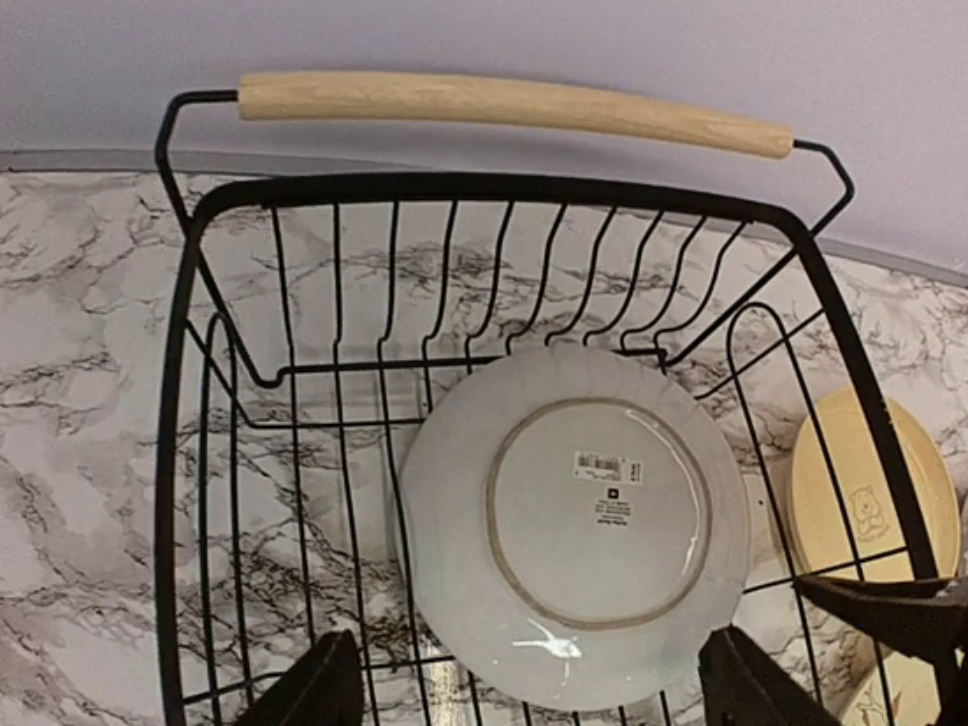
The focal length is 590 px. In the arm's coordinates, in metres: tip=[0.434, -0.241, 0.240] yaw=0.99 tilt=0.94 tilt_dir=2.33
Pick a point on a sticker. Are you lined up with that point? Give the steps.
Sticker: pixel (592, 466)
Going straight down, the gripper lands at: (410, 649)
Error right in the image ≈ 0.089 m
Error up in the image ≈ 0.098 m
Image right, in the arm's axes = (cos(yaw), sin(yaw)) = (cos(0.99), sin(0.99)) = (0.549, 0.836)
Image up, in the arm's axes = (-sin(yaw), cos(yaw)) = (-0.836, 0.549)
Move = error right * image right + error up * image up = 0.089 * (0.549, 0.836) + 0.098 * (-0.836, 0.549) = (-0.033, 0.128) m
Goal = tip + move = (0.434, -0.241) + (-0.033, 0.128) = (0.401, -0.113) m
Distance to move = sqrt((-0.033)^2 + 0.128^2) = 0.132 m
Lined up (within 0.02 m)? 0.132 >= 0.02, so no
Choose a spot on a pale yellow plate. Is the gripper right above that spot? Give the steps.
Pale yellow plate: pixel (819, 531)
Going straight down, the gripper lands at: (410, 649)
Error right in the image ≈ 0.287 m
Error up in the image ≈ 0.068 m
Image right, in the arm's axes = (cos(yaw), sin(yaw)) = (cos(0.99), sin(0.99)) = (0.549, 0.836)
Image up, in the arm's axes = (-sin(yaw), cos(yaw)) = (-0.836, 0.549)
Move = error right * image right + error up * image up = 0.287 * (0.549, 0.836) + 0.068 * (-0.836, 0.549) = (0.101, 0.277) m
Goal = tip + move = (0.434, -0.241) + (0.101, 0.277) = (0.535, 0.036) m
Distance to move = sqrt(0.101^2 + 0.277^2) = 0.295 m
Lined up (within 0.02 m)? 0.295 >= 0.02, so no
